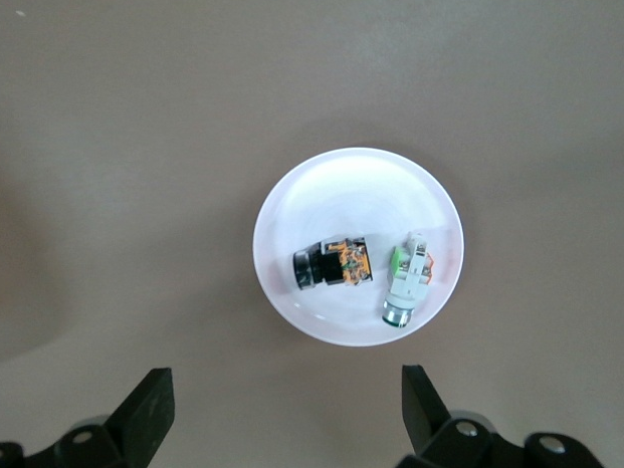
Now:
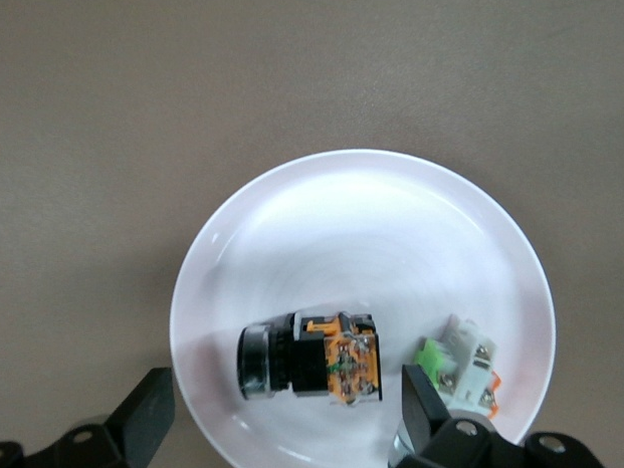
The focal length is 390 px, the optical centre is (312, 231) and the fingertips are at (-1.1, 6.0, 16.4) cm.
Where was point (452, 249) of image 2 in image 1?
[405, 194]
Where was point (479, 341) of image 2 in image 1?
[418, 243]
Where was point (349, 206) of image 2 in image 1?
[344, 178]
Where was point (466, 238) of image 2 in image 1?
[412, 188]
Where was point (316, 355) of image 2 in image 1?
[335, 261]
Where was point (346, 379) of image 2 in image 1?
[352, 271]
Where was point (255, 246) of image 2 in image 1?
[294, 207]
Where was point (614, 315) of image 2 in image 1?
[500, 220]
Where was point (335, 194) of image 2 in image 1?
[336, 172]
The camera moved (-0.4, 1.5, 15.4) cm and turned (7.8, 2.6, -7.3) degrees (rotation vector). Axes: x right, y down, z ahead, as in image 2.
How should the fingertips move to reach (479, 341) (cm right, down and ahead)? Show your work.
Match in image 1: (418, 243)
Lens distortion: small
Corrected for the turn = (418, 243) rotated by (-7.8, -2.6, 7.3) degrees = (395, 309)
Shift in x = 395 - 479 = -84 px
Pixels from centre = 395 - 312 = 83 px
Depth = (focal length * move right - pixels from centre * move ahead) / shift = (390 * (-0.4) - 83 * 15.4) / (-84) = (-156 - 1278.2) / (-84) = -1434.2 / (-84) = 17.1 cm
Right of the camera = (x - centre x) * depth / focal length = (479 - 312) * 17.1 / 390 = 7.3 cm
Down from the camera = (y - centre y) * depth / focal length = (341 - 231) * 17.1 / 390 = 4.8 cm
From the fingertips = (right, down, depth) - fingertips = (7.3, 4.8, 17.1) - (-1.1, 6.0, 16.4) = (8.4, -1.2, 0.7) cm
Between the fingers? no
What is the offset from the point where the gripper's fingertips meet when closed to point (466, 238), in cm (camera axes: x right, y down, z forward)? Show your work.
Match in image 1: (412, 188)
Lens distortion: small
Corrected for the turn = (412, 188) rotated by (-7.8, -2.6, 7.3) degrees = (394, 253)
Shift in x = 394 - 466 = -72 px
Pixels from centre = 394 - 312 = 82 px
Depth = (focal length * move right - pixels from centre * move ahead) / shift = (390 * (-0.4) - 82 * 15.4) / (-72) = (-156 - 1262.8) / (-72) = -1418.8 / (-72) = 19.7 cm
Right of the camera = (x - centre x) * depth / focal length = (466 - 312) * 19.7 / 390 = 7.8 cm
Down from the camera = (y - centre y) * depth / focal length = (238 - 231) * 19.7 / 390 = 0.4 cm
From the fingertips = (right, down, depth) - fingertips = (7.8, 0.4, 19.7) - (-1.1, 6.0, 16.4) = (8.9, -5.6, 3.3) cm
Between the fingers? no
